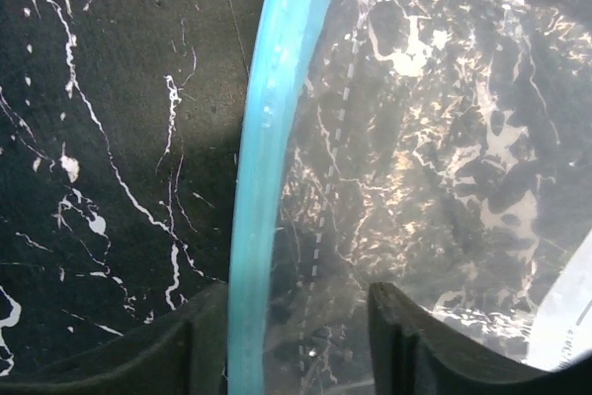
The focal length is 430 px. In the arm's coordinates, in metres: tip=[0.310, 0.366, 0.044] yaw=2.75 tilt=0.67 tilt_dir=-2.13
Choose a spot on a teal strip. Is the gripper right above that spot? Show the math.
Teal strip: pixel (292, 22)
Going straight down, the gripper lands at: (292, 269)
Offset right in the image: about 0.000 m
Offset up in the image: about 0.091 m
Image right, in the arm's axes = (cos(yaw), sin(yaw)) = (cos(2.75), sin(2.75)) = (-0.924, 0.382)
Image up, in the arm's axes = (-sin(yaw), cos(yaw)) = (-0.382, -0.924)
Move = offset right * image right + offset up * image up = 0.000 * (-0.924, 0.382) + 0.091 * (-0.382, -0.924) = (-0.035, -0.084) m
Goal = tip + move = (0.310, 0.366) + (-0.035, -0.084) = (0.275, 0.282) m
Length of the move = sqrt((-0.035)^2 + (-0.084)^2) = 0.091 m
Lined up (within 0.02 m)? 0.091 >= 0.02, so no
